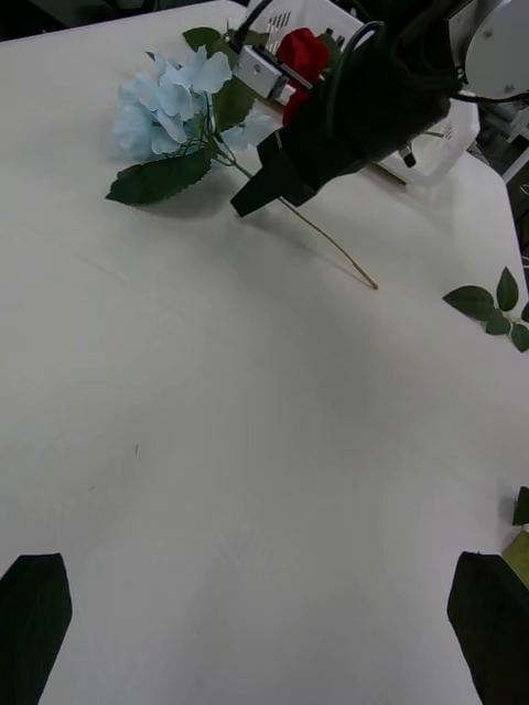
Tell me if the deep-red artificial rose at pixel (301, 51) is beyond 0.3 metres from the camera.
yes
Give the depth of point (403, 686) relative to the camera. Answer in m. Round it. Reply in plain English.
Somewhere near 0.24 metres.
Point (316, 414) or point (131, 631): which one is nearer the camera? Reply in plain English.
Point (131, 631) is nearer the lens.
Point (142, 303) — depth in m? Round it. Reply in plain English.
0.33 metres from the camera.
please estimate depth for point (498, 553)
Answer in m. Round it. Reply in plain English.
I'd say 0.33 metres.
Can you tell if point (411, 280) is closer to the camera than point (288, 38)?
yes
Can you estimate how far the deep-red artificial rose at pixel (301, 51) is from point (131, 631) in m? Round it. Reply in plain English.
Best guess: 0.75 metres.
